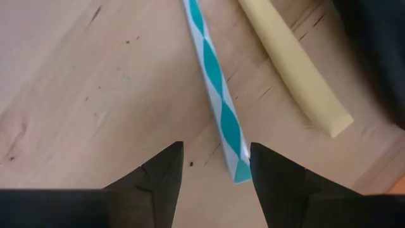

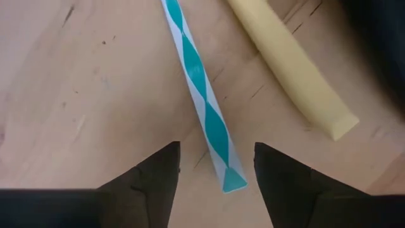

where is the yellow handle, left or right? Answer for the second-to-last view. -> right
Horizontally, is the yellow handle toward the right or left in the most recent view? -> right
